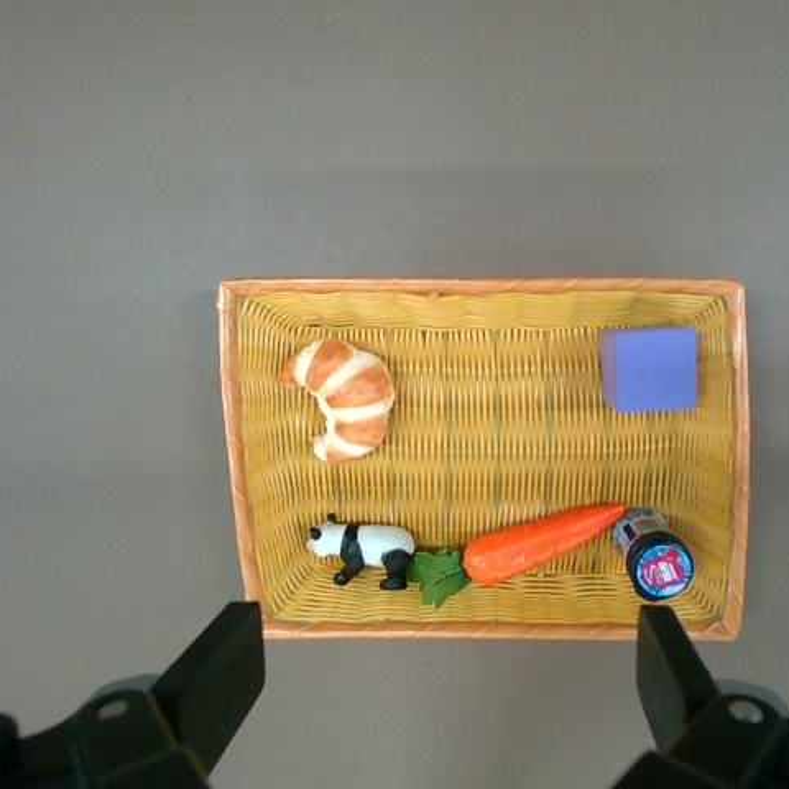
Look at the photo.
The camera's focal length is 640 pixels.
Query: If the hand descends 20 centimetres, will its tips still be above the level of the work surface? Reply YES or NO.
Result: YES
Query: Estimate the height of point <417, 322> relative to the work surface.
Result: 1.8 centimetres
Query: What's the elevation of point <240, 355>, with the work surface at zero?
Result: 5.2 centimetres
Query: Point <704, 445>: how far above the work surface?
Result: 3.3 centimetres
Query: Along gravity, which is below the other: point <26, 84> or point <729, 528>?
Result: point <26, 84>
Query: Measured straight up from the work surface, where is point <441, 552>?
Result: 3.1 centimetres
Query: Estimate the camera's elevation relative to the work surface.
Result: 54.0 centimetres
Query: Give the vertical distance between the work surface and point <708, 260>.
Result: 0.0 centimetres
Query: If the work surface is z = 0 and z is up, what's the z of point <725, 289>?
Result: 6.3 centimetres
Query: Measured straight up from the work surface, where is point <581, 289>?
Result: 6.1 centimetres
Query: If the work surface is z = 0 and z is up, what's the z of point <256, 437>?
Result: 4.3 centimetres
